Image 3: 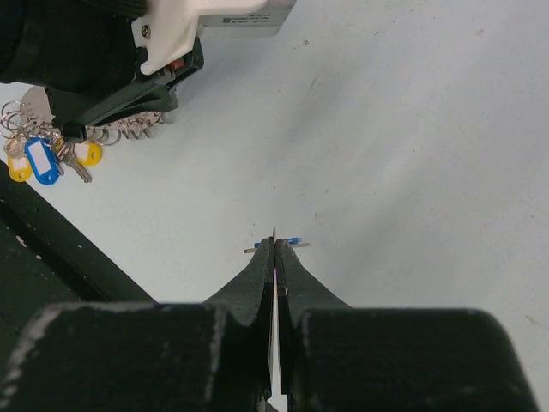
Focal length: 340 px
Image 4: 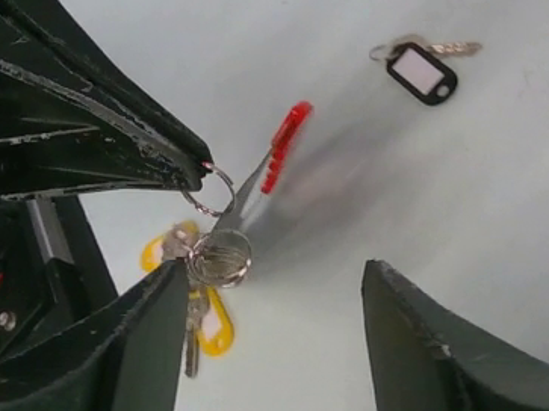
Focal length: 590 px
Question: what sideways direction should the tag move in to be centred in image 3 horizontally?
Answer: Right

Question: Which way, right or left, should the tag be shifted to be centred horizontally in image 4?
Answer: Left

